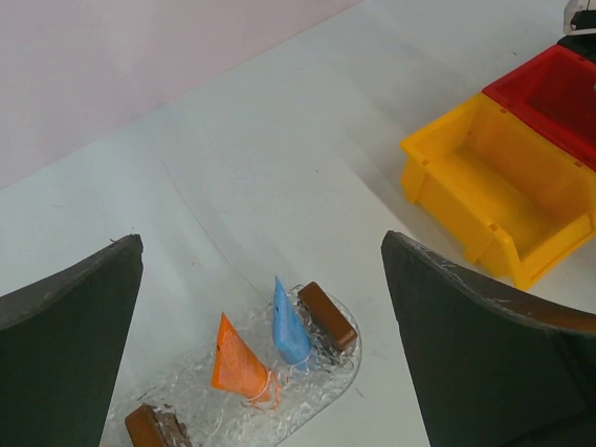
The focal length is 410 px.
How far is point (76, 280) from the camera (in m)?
0.104
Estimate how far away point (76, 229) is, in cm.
51.0
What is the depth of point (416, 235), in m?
0.452
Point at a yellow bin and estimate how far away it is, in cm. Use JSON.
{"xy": [521, 203], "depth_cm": 45.4}
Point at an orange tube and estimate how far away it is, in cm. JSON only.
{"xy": [239, 373], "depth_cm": 27.6}
